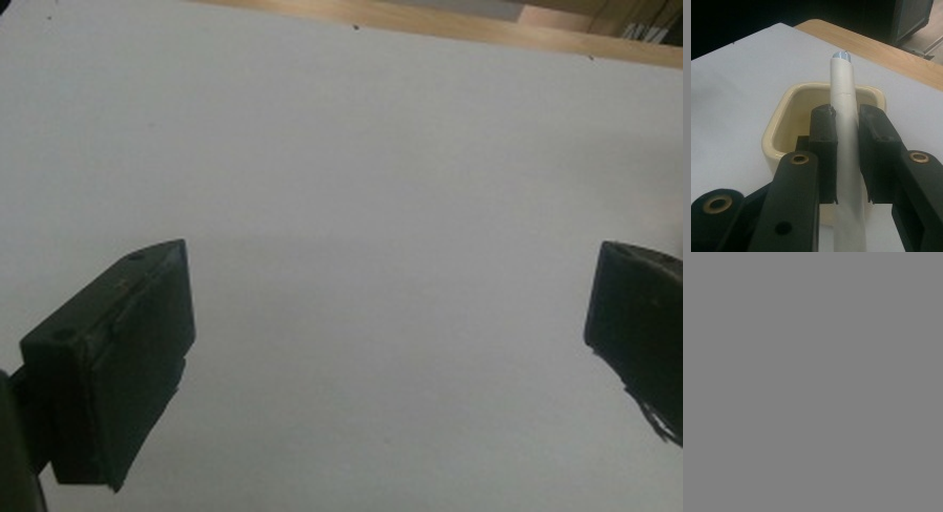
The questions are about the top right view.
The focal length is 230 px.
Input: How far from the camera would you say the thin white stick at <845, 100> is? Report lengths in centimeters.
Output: About 10.3 centimeters.
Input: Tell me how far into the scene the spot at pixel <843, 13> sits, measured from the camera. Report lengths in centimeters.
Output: About 142.4 centimeters.
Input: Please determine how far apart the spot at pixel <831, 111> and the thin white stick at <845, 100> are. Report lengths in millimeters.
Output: The distance is about 10 millimeters.
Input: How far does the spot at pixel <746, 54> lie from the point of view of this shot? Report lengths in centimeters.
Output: It's about 44.7 centimeters away.
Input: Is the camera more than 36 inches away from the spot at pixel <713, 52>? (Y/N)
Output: N
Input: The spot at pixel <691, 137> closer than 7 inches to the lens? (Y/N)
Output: N
